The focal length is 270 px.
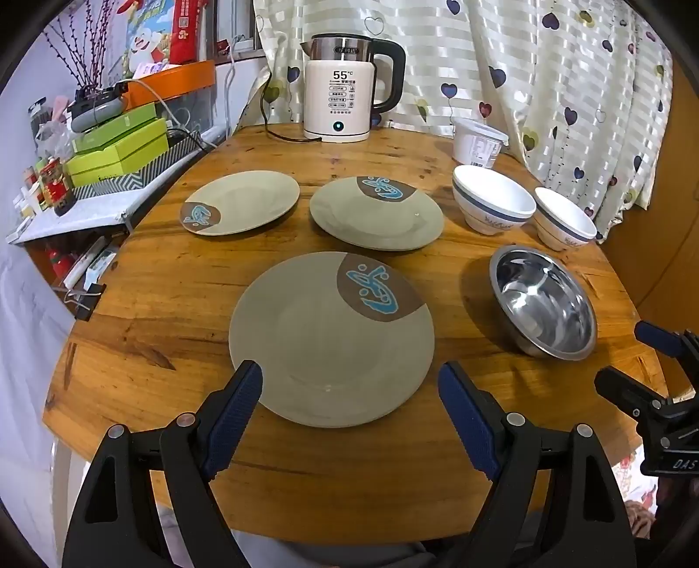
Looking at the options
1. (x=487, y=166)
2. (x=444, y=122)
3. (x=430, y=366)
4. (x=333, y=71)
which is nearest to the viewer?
(x=430, y=366)

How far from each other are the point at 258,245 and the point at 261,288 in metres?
0.071

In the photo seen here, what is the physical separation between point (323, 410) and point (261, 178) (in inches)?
11.85

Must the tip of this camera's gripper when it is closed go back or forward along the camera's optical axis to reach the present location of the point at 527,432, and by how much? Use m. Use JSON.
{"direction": "back", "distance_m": 0.071}

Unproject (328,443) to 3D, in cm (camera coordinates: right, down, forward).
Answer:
(-1.2, 9.3, 14.7)

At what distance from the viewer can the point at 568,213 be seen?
0.962 feet

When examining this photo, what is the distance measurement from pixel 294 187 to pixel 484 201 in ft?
0.713

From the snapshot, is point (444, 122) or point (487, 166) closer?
point (487, 166)

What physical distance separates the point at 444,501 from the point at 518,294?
203 mm

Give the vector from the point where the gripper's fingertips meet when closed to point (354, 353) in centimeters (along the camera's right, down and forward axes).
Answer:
(0.5, 0.8, 5.6)

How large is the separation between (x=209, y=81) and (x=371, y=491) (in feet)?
2.781

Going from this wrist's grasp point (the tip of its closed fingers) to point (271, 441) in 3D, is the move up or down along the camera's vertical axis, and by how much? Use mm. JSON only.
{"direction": "down", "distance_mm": 58}

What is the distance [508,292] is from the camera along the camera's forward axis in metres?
0.232

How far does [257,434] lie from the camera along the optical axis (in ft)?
0.483

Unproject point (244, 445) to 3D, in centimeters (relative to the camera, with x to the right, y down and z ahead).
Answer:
(-6.5, 9.6, 14.1)

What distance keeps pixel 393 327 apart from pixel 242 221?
197mm

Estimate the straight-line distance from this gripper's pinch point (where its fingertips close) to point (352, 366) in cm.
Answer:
5.1

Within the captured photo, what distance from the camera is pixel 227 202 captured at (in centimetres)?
29.7

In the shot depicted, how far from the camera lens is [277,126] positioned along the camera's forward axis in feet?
1.838

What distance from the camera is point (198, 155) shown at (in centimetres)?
50.3

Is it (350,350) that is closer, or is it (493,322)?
(350,350)

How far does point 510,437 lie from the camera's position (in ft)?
0.200

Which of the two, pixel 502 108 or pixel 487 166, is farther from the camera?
pixel 502 108

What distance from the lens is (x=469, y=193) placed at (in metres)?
0.252

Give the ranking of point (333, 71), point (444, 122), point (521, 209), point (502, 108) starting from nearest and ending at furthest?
point (521, 209)
point (333, 71)
point (502, 108)
point (444, 122)

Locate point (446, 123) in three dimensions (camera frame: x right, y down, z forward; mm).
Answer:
(279, -477, 608)

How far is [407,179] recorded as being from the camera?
1.239 ft
